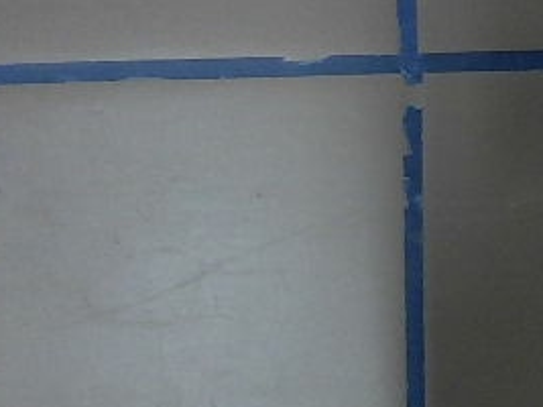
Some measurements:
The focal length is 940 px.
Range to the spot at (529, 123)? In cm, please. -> About 47cm from the camera.
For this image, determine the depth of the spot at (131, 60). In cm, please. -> Estimated at 48cm.
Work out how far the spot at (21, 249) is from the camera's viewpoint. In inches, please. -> Depth: 20in.
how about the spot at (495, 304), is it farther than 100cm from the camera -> No
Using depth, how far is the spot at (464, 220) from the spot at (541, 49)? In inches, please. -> They're about 4in apart.
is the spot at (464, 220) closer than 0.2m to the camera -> No
